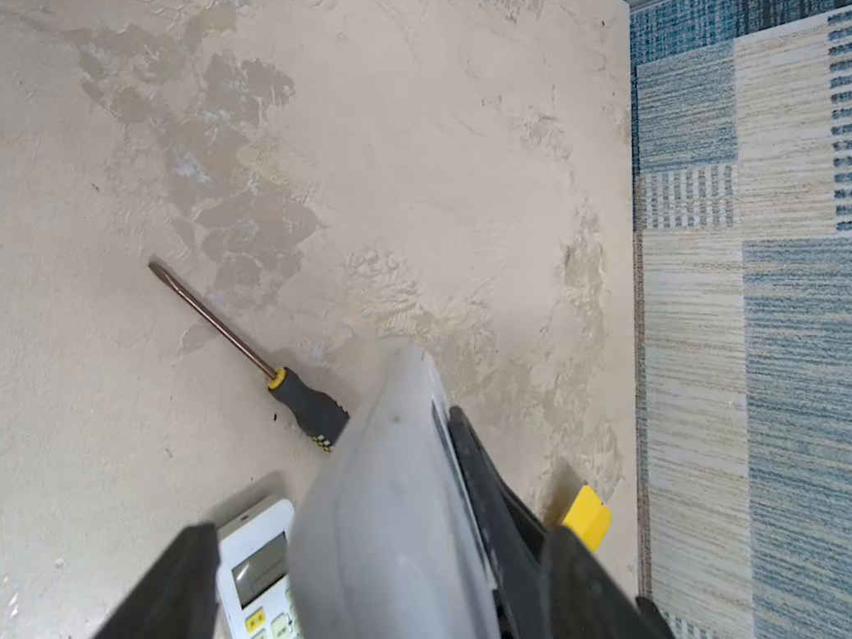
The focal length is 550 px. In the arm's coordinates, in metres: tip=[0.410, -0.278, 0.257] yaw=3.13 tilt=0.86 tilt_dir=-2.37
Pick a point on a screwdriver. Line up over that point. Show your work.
Screwdriver: pixel (317, 412)
Where the gripper would land: (61, 390)
Gap right in the image: about 0.138 m
Gap up in the image: about -0.023 m
Image right, in the arm's axes = (cos(yaw), sin(yaw)) = (cos(3.13), sin(3.13)) = (-1.000, 0.012)
Image up, in the arm's axes = (-sin(yaw), cos(yaw)) = (-0.012, -1.000)
Move = gap right * image right + gap up * image up = 0.138 * (-1.000, 0.012) + (-0.023) * (-0.012, -1.000) = (-0.138, 0.025) m
Goal = tip + move = (0.410, -0.278) + (-0.138, 0.025) = (0.272, -0.253) m
Distance to move = sqrt((-0.138)^2 + 0.025^2) = 0.140 m
Lined up before the move (within 0.02 m)? 0.140 >= 0.02, so no
